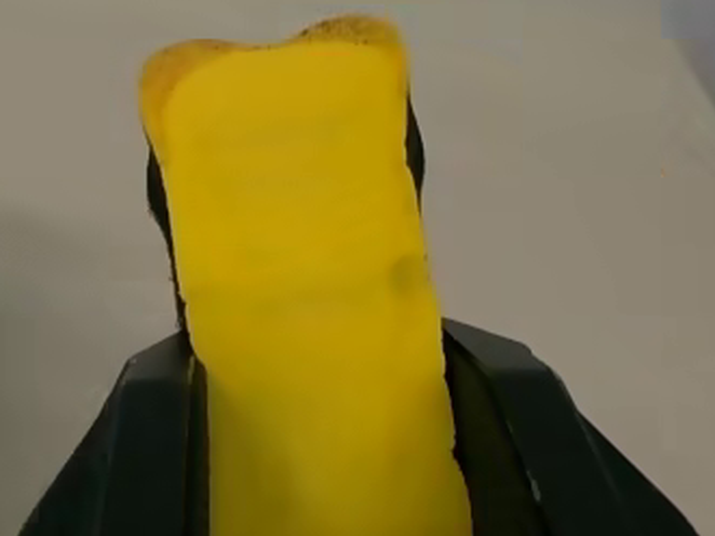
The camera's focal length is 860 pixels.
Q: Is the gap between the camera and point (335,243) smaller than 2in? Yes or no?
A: no
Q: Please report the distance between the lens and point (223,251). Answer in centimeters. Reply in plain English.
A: From the viewpoint of this photo, point (223,251) is 8.8cm away.
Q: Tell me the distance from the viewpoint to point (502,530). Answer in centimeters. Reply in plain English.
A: Point (502,530) is at a depth of 7.6cm.
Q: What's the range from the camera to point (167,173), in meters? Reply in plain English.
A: Point (167,173) has a depth from the camera of 0.092m.
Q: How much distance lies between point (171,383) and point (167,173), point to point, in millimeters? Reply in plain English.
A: A straight line from point (171,383) to point (167,173) would be 25mm long.
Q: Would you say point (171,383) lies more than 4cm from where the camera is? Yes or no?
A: yes
